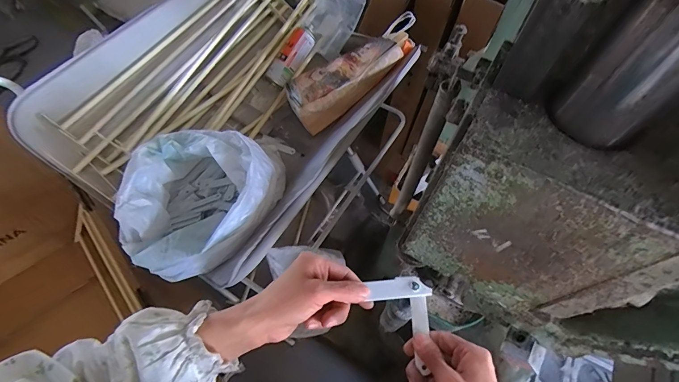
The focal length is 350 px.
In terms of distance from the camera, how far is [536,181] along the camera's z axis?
0.13m

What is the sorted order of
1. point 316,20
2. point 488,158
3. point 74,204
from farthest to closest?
1. point 74,204
2. point 316,20
3. point 488,158

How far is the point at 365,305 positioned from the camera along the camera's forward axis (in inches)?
14.05

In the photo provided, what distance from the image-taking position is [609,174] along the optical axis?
123 millimetres

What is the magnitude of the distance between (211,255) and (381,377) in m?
0.84

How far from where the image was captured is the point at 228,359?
1.110 ft

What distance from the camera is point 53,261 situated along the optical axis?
1.29m

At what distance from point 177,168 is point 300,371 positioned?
3.021ft

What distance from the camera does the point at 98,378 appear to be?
1.031 feet

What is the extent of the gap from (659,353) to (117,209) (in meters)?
0.73

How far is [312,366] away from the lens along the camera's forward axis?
4.230 ft

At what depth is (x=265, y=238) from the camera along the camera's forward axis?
0.60 metres

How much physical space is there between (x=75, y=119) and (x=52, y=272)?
0.79 metres

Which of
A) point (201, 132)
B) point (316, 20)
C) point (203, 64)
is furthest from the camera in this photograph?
point (316, 20)

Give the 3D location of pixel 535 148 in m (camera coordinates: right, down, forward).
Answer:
(0.072, -0.016, 0.127)

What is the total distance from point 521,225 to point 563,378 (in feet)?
4.54

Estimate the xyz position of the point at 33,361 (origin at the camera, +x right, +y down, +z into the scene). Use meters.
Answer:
(-0.273, 0.153, 0.312)

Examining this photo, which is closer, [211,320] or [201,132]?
[211,320]

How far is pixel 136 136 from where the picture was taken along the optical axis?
0.82 meters

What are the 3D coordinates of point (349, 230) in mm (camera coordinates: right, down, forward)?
(48, 181, 1598)

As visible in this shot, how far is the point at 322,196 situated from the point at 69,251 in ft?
3.21

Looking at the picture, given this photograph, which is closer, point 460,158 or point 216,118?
point 460,158
